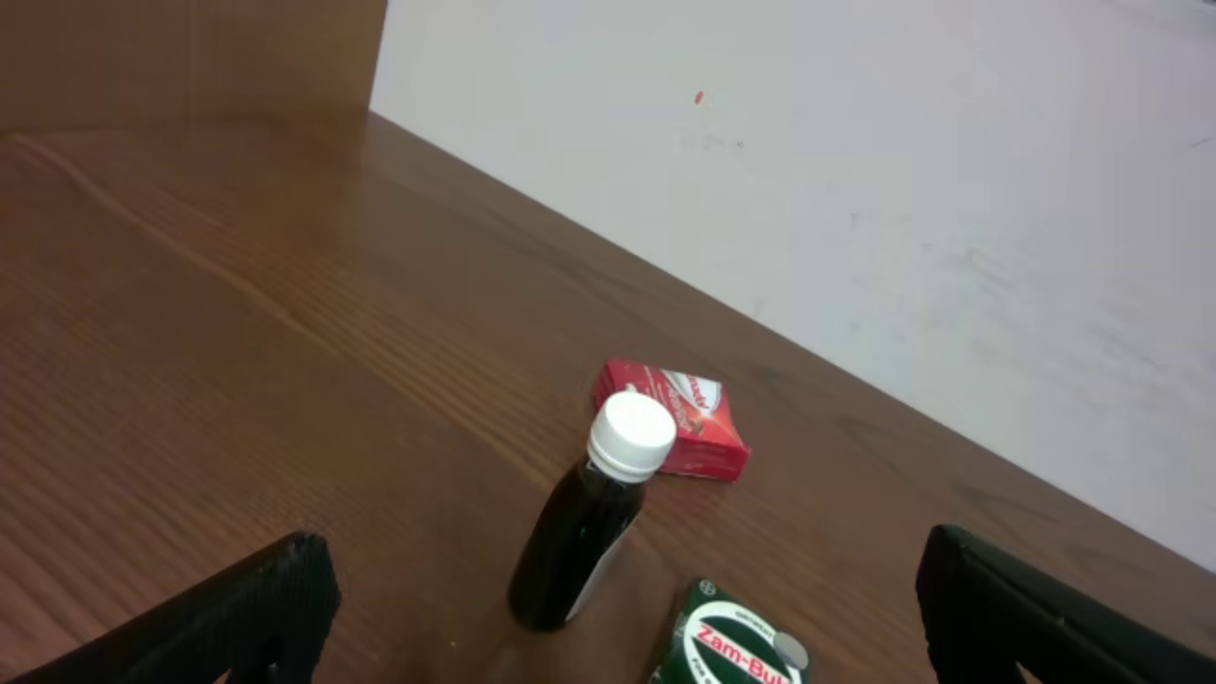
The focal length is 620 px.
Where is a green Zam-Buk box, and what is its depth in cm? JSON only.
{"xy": [728, 648], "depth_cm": 26.3}
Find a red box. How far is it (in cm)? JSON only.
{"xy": [711, 453], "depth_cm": 37.6}
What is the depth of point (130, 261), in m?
0.36
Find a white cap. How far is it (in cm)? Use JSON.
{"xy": [631, 439], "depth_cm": 21.6}
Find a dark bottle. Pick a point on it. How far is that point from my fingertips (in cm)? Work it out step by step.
Where the fingertips would meet: pixel (606, 562), depth ≈ 9.5 cm
Dark bottle: pixel (593, 506), depth ≈ 22.9 cm
Forward = object depth − fingertip depth = 22.9 − 9.5 = 13.4 cm
Right of the fingertips ≈ -0.6 cm
Down from the fingertips ≈ 2.7 cm
Distance = √(forward² + right² + down²) = √(13.4² + (-0.6)² + 2.7²) = 13.7 cm
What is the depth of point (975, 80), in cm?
49.0
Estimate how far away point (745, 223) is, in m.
0.60
